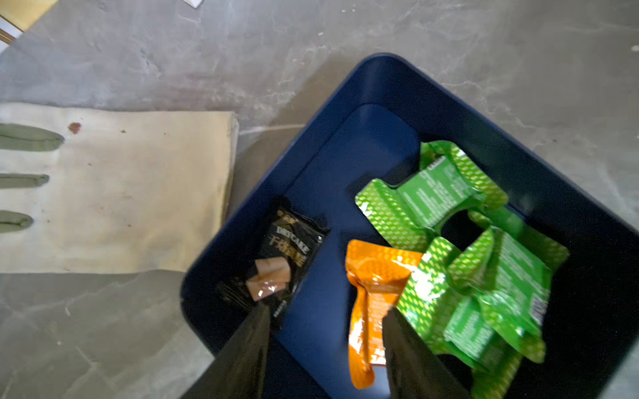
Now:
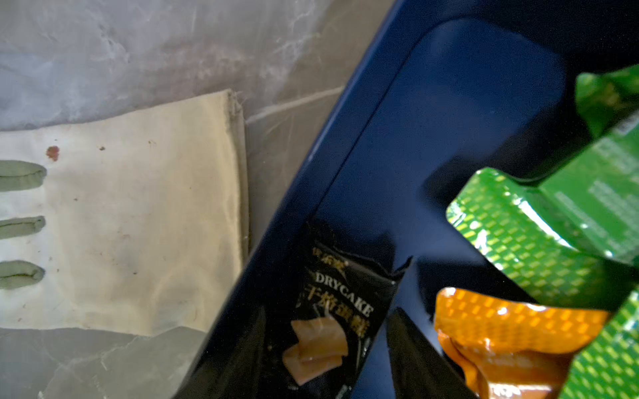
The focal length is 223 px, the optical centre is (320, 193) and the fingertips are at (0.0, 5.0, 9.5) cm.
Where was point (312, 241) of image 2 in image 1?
[278, 207]
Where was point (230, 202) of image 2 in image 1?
[219, 181]
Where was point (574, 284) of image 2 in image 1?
[413, 243]
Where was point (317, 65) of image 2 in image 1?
[291, 109]
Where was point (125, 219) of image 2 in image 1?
[131, 184]
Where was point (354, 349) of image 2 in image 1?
[294, 277]
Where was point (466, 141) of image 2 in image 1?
[373, 166]
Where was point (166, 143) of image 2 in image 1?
[178, 137]
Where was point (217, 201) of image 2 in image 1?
[210, 180]
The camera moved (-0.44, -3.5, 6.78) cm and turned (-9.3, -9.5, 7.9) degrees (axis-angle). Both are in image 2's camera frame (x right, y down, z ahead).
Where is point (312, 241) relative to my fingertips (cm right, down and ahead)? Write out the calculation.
Same point in image 1: (278, 207)
Lens distortion: small
With the camera's turn undone = (278, 207) rotated by (9.3, 9.5, -7.9) degrees = (315, 174)
Parallax in y = 174 − 241 = -67 px
Pixels from centre = 174 − 193 = -19 px
Depth = (focal length × move down − pixels from centre × move ahead) ÷ parallax = (223 × (-3.5) − (-19) × 6.78) ÷ (-67) = (-780.5 − (-128.82)) ÷ (-67) = -651.68 ÷ (-67) = 9.7 cm
Right of the camera ≈ -0.3 cm
Down from the camera ≈ 1.9 cm
From the fingertips = (right, down, depth) − fingertips = (-0.3, 1.9, 9.7) − (0.0, 5.0, 9.5) = (-0.3, -3.1, 0.2) cm
Between the fingers? no
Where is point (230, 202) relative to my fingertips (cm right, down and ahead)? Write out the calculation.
Same point in image 1: (219, 181)
Lens distortion: small
With the camera's turn undone = (219, 181) rotated by (9.3, 9.5, -7.9) degrees = (256, 157)
Parallax in y = 157 − 202 = -45 px
Pixels from centre = 157 − 193 = -36 px
Depth = (focal length × move down − pixels from centre × move ahead) ÷ parallax = (223 × (-3.5) − (-36) × 6.78) ÷ (-45) = (-780.5 − (-244.08)) ÷ (-45) = -536.42 ÷ (-45) = 11.9 cm
Right of the camera = (x − centre x) × depth ÷ focal length = (230 − 320) × 11.9 ÷ 223 = -4.8 cm
Down from the camera = (y − centre y) × depth ÷ focal length = (202 − 193) × 11.9 ÷ 223 = 0.5 cm
From the fingertips = (right, down, depth) − fingertips = (-4.8, 0.5, 11.9) − (0.0, 5.0, 9.5) = (-4.8, -4.5, 2.4) cm
Between the fingers? no
